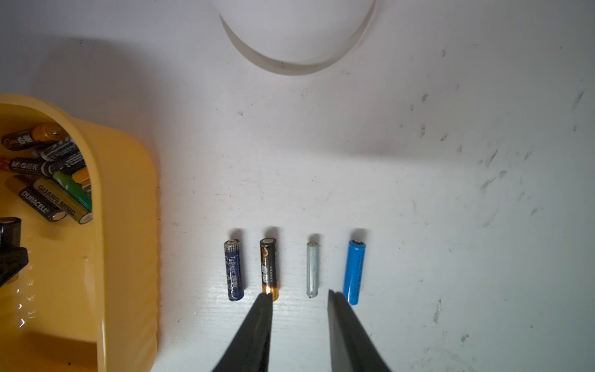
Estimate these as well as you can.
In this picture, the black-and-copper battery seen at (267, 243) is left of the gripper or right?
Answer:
Left
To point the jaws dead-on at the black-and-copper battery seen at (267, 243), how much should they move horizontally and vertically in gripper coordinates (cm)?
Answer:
Left by 2.6 cm, down by 3.1 cm
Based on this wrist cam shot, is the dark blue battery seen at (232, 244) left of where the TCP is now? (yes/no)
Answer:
Yes
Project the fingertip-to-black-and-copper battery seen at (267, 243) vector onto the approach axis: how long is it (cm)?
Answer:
7.3 cm
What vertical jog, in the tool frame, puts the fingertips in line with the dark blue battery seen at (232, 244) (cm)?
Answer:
Down by 3.3 cm
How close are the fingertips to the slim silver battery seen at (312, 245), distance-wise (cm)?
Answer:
8.3 cm
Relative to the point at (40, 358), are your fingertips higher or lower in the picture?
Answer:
Higher
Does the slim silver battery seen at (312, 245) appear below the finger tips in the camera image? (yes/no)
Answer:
No
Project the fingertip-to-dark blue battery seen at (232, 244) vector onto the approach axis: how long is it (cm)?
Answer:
7.4 cm
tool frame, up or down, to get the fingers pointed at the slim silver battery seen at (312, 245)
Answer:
Down
